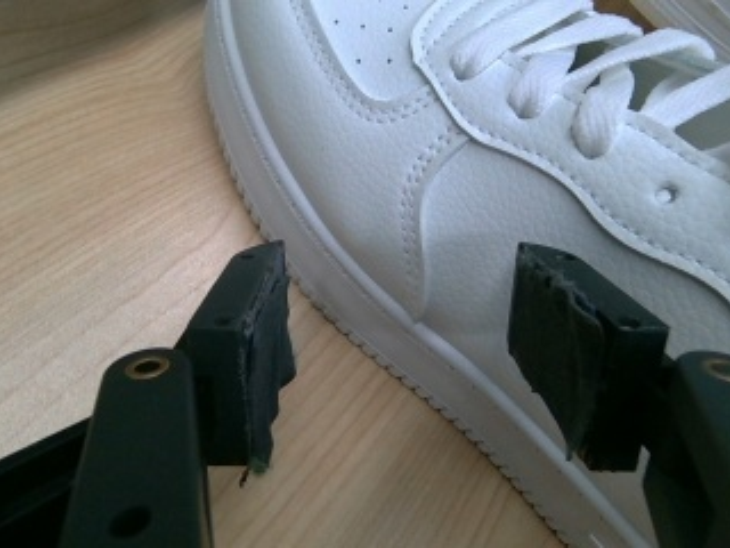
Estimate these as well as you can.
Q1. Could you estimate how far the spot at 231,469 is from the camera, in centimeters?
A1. About 12.8 centimeters

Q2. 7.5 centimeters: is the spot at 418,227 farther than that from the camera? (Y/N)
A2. Y

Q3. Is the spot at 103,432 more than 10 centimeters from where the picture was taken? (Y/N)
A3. N

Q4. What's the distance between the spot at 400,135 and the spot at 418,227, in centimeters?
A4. About 2.1 centimeters

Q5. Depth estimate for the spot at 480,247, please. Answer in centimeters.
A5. About 11.2 centimeters

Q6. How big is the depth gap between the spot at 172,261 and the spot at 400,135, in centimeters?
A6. About 2.7 centimeters

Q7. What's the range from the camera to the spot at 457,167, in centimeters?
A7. About 11.2 centimeters

